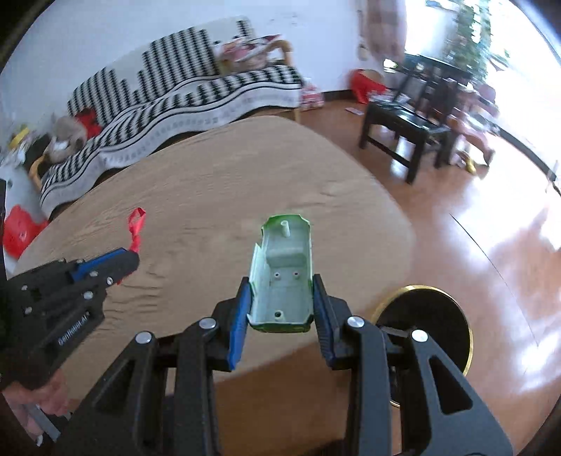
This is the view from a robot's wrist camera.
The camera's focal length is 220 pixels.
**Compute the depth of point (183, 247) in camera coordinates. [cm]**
24.9 centimetres

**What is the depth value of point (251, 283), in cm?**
11.4 centimetres

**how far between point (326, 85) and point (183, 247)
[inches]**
81.1 inches

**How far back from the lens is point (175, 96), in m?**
0.828 metres

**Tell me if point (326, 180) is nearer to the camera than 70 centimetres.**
yes

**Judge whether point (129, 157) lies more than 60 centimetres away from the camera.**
yes

